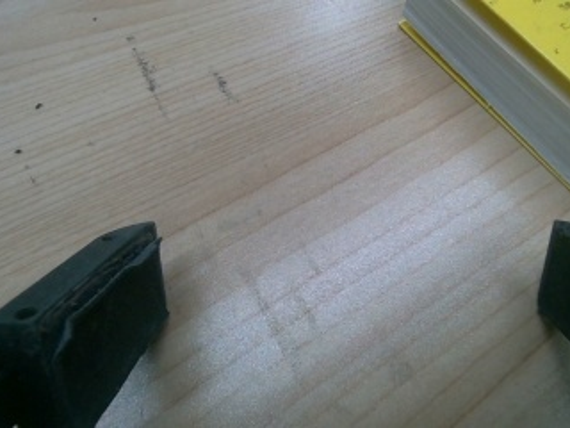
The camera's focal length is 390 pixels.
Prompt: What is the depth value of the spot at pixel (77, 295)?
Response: around 63 millimeters

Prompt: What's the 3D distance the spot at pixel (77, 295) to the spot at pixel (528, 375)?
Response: around 96 millimeters

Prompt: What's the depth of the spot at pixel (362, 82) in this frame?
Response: around 128 millimeters

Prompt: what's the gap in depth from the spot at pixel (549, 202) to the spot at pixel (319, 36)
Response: around 34 millimeters

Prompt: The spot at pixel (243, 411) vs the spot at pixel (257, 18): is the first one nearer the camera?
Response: yes

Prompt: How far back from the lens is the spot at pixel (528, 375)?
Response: around 86 millimeters

